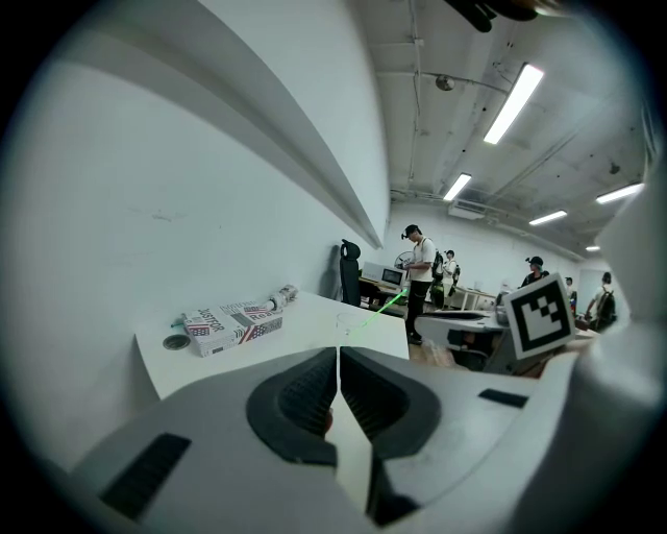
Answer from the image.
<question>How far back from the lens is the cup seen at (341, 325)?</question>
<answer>Around 57.8 cm</answer>
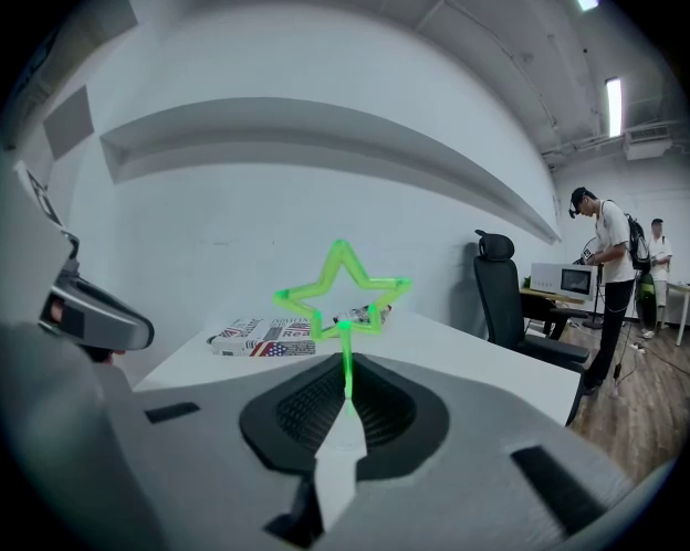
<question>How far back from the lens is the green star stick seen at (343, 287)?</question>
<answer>Around 60.8 cm</answer>
